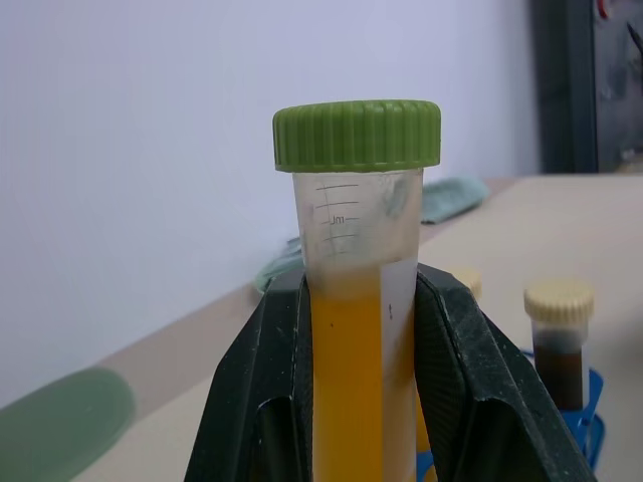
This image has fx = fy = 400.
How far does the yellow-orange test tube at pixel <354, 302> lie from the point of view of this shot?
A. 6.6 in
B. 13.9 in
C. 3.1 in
C

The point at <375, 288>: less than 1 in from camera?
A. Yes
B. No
B

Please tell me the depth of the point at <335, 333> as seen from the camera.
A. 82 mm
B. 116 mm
A

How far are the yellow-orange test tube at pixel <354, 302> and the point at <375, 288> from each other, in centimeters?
0.5 cm

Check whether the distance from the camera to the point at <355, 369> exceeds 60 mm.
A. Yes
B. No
A

